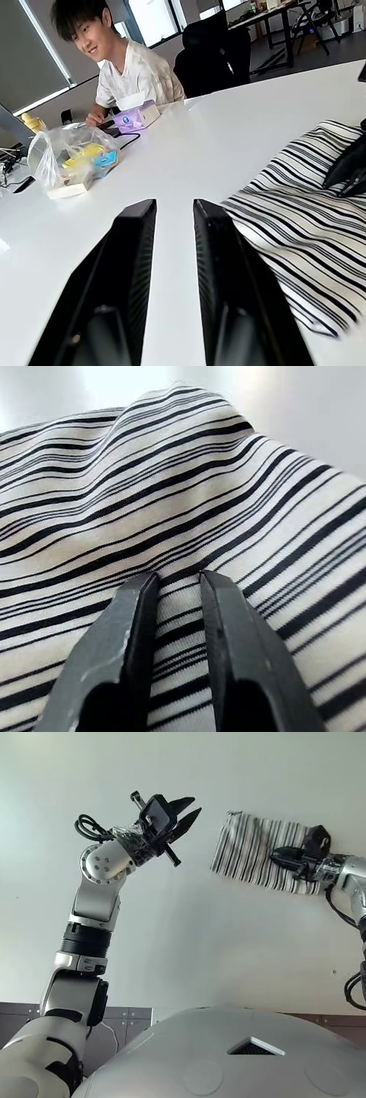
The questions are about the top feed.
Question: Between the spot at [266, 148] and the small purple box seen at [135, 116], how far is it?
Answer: Estimated: 52 centimetres.

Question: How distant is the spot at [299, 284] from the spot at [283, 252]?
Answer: They're about 3 centimetres apart.

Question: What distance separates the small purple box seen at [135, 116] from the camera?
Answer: Estimated at 77 centimetres.

